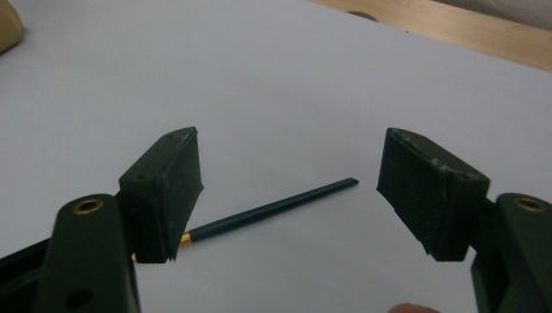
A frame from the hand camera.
[request] If I'm looking through this camera, how far away is the pencil @ x=274, y=210? Roughly is fine.
[reply] 17 centimeters
[request] quick check: pixel x=188, y=132 or pixel x=194, y=52 closer to cam?
[reply] pixel x=188, y=132
[request] Find the distance between pixel x=375, y=59 and the pencil @ x=274, y=210. Roughly is fine.
[reply] 16 centimeters
[request] In this image, which is closer: pixel x=375, y=59 or pixel x=227, y=274?
[reply] pixel x=227, y=274
[request] Which one's further back, pixel x=452, y=24 or pixel x=110, y=299?
[reply] pixel x=452, y=24
[request] Depth estimate for pixel x=378, y=76, please. Roughly is fine.
[reply] 24 centimeters
